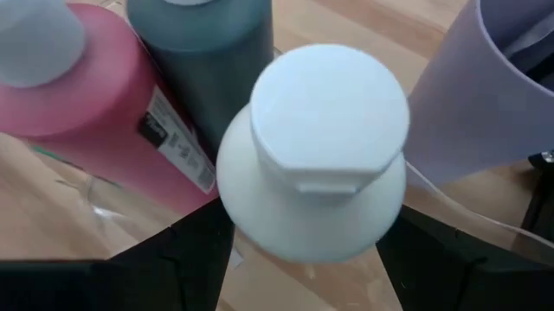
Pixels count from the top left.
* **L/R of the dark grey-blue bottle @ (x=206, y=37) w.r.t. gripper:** Left
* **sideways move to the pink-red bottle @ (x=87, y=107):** 0.065 m to the left
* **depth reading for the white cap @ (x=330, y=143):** 0.049 m
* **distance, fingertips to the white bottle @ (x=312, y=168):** 0.063 m
